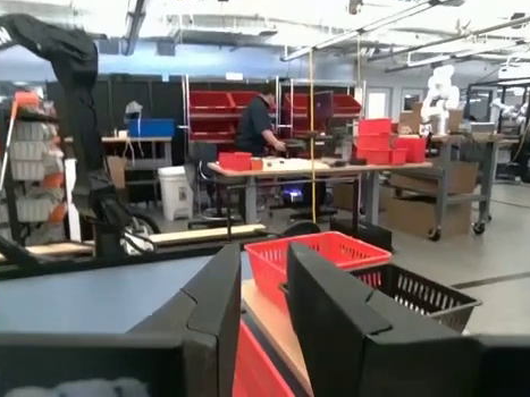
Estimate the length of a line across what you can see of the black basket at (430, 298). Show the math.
Actual size ~ 10.9 cm
Opposite edges: (365, 267), (469, 316)
Size in the image = sqrt((469 - 365)**2 + (316 - 267)**2) = 115 px
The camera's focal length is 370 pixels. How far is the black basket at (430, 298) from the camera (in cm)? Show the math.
Distance = focal length * actual size / size in the image = 370 * 10.9 / 115 = 35.1 cm
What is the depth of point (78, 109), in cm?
63.3
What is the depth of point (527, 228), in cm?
346.4
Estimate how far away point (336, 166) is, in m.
2.733
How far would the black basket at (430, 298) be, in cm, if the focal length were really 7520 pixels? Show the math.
Distance = focal length * actual size / size in the image = 7520 * 10.9 / 115 = 712.8 cm
